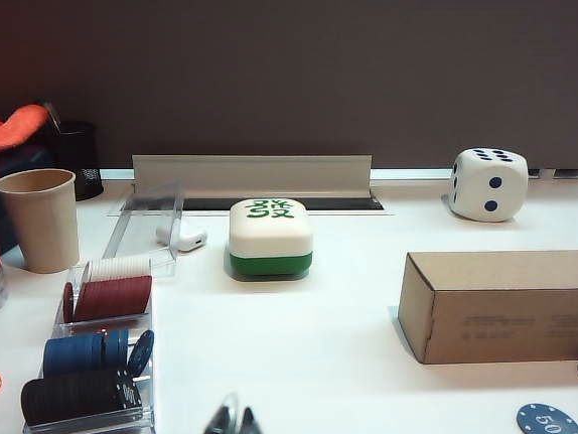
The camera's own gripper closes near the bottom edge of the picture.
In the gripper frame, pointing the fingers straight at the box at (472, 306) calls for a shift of 151 mm to the right and 127 mm down.
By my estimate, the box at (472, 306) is 340 mm from the camera.
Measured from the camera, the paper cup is 447 mm away.
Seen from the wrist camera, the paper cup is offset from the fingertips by 227 mm to the left.
